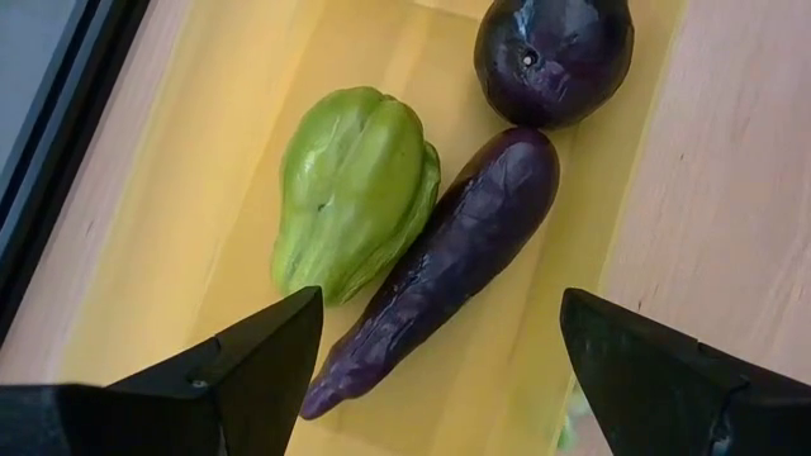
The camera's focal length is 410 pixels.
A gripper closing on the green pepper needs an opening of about 2.5 inches.
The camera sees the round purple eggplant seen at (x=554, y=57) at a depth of 6.5 inches.
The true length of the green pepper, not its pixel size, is 3.7 inches.
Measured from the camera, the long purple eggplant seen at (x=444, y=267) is 7.1 inches away.
